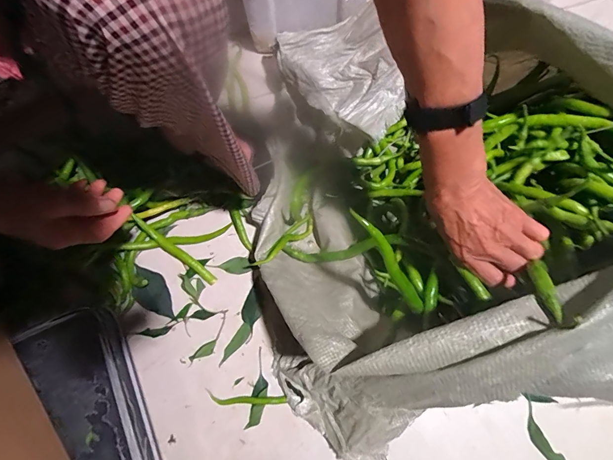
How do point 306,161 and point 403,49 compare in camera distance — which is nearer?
point 403,49

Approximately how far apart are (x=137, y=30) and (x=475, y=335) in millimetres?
349

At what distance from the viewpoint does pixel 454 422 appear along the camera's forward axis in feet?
1.662

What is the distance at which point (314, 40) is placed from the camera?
573 millimetres

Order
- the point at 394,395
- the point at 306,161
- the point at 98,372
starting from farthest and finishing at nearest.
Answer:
1. the point at 306,161
2. the point at 98,372
3. the point at 394,395

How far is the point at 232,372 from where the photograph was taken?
1.749 feet

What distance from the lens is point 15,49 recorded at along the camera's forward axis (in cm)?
31.2

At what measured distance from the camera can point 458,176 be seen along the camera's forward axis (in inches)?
13.64

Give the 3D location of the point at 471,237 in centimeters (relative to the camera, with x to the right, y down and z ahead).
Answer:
(16.8, 0.6, 36.4)

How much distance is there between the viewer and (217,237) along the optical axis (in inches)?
22.99

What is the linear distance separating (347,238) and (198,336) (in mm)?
265

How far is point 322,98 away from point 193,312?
1.265 ft

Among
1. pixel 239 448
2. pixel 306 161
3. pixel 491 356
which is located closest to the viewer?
pixel 491 356

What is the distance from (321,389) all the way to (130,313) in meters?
0.302

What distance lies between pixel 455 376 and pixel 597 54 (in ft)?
1.193

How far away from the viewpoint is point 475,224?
360 mm

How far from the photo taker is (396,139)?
0.612 metres

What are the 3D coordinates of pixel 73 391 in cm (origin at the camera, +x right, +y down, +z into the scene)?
(-27.3, 18.8, 44.0)

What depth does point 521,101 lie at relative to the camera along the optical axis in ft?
1.764

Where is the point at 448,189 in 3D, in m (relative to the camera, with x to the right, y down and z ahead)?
(0.142, -0.042, 0.355)

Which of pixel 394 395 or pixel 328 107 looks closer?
pixel 394 395

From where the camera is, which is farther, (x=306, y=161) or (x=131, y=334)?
(x=306, y=161)

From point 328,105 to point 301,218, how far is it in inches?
7.28
